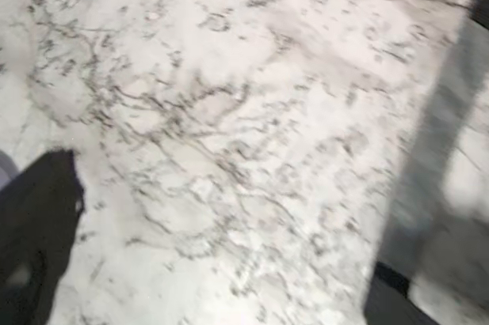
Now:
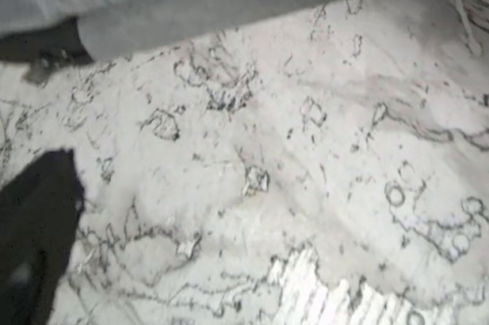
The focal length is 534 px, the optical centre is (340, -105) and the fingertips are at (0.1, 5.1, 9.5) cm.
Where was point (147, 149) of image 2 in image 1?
[205, 39]
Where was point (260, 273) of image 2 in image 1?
[289, 98]
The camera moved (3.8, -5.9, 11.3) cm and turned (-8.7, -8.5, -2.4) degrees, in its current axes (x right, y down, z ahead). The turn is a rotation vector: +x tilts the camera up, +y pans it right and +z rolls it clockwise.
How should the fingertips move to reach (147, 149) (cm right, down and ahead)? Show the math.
Same point in image 1: (205, 39)
Lens distortion: small
Without the rotation = (205, 39) rotated by (8.7, 8.5, 2.4) degrees = (286, -52)
Shift in y = -52 - 149 = -201 px
Pixels from centre = -52 - (-105) = 53 px
Depth = (focal length · move down - pixels from centre · move ahead) / shift = (534 · (-5.9) - 53 · 11.3) / (-201) = (-3150.6 - 598.9) / (-201) = -3749.5 / (-201) = 18.7 cm
Right of the camera ≈ -6.8 cm
Down from the camera ≈ 8.3 cm
From the fingertips = (right, down, depth) - fingertips = (-6.8, 8.3, 18.7) - (0.1, 5.1, 9.5) = (-6.9, 3.2, 9.2) cm
Would the fingertips close on that exact spot? no
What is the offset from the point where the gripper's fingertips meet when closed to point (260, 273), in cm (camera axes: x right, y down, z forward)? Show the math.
Same point in image 1: (289, 98)
Lens distortion: small
Without the rotation = (289, 98) rotated by (8.7, 8.5, 2.4) degrees = (363, 8)
Shift in y = 8 - 273 = -265 px
Pixels from centre = 8 - (-105) = 113 px
Depth = (focal length · move down - pixels from centre · move ahead) / shift = (534 · (-5.9) - 113 · 11.3) / (-265) = (-3150.6 - 1276.9) / (-265) = -4427.5 / (-265) = 16.7 cm
Right of the camera ≈ -2.5 cm
Down from the camera ≈ 11.1 cm
From the fingertips = (right, down, depth) - fingertips = (-2.5, 11.1, 16.7) - (0.1, 5.1, 9.5) = (-2.6, 6.0, 7.2) cm
Would the fingertips close on that exact spot? no
